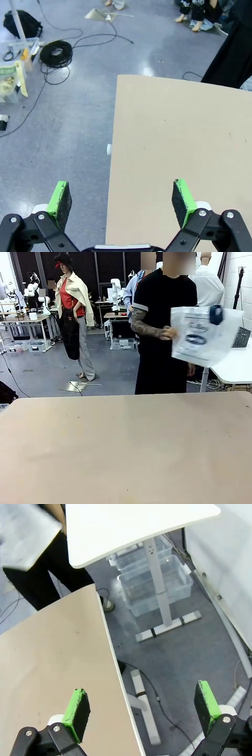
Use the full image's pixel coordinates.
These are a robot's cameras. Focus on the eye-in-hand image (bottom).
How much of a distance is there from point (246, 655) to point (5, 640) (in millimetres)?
1402

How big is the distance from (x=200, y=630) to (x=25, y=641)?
4.036 ft

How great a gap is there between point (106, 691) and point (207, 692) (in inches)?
11.20

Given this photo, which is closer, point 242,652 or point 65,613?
point 65,613

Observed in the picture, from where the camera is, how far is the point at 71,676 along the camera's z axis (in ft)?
1.33

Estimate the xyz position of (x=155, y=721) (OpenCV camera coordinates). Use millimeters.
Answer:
(193, 615, 1178)

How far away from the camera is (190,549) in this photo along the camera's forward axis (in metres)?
1.67

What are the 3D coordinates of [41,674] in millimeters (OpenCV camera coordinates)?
(-211, 109, 436)

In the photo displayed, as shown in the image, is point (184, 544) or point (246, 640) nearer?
point (246, 640)

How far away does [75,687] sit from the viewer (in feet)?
1.27

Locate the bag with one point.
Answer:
(12,530)

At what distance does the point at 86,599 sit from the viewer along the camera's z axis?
1.654ft

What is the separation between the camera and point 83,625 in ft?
1.52

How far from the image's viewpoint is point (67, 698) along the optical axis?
0.38m

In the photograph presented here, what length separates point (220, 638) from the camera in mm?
1304

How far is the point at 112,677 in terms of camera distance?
374 mm

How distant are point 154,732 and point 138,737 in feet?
3.16

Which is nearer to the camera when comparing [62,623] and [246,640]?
[62,623]
